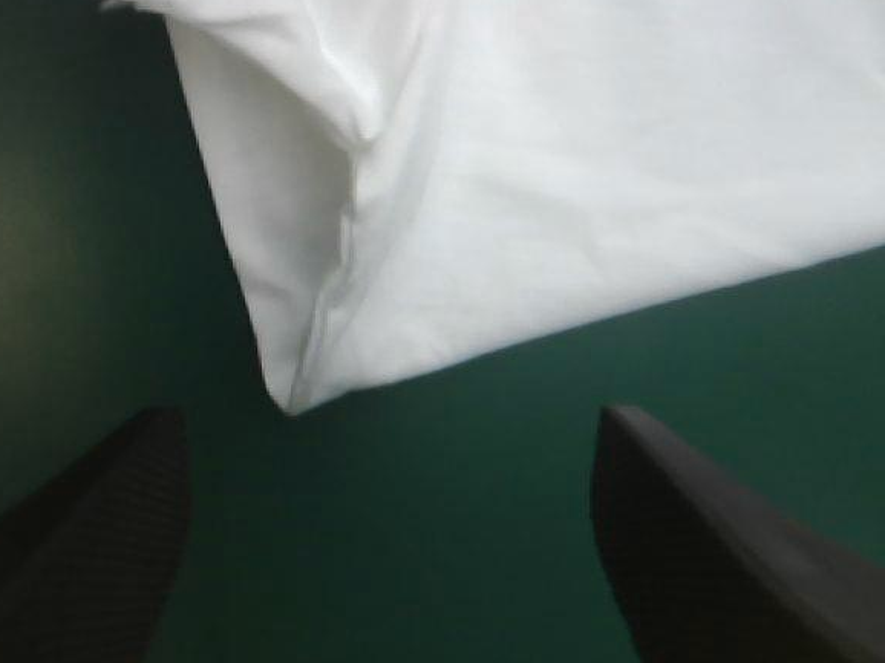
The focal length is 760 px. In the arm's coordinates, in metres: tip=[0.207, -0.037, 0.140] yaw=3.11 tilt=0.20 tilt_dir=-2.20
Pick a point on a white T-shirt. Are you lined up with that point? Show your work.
White T-shirt: at (481, 141)
Where the gripper would land: (369, 357)
Gap right in the image ≈ 0.027 m
Gap up in the image ≈ 0.047 m
Image right, in the arm's axes = (cos(yaw), sin(yaw)) = (cos(3.11), sin(3.11)) = (-1.000, 0.032)
Image up, in the arm's axes = (-sin(yaw), cos(yaw)) = (-0.032, -1.000)
Move = gap right * image right + gap up * image up = 0.027 * (-1.000, 0.032) + 0.047 * (-0.032, -1.000) = (-0.029, -0.046) m
Target = tip + move = (0.207, -0.037) + (-0.029, -0.046) = (0.178, -0.083) m
Distance to move = sqrt((-0.029)^2 + (-0.046)^2) = 0.054 m
Lined up (within 0.02 m)? 0.054 >= 0.02, so no
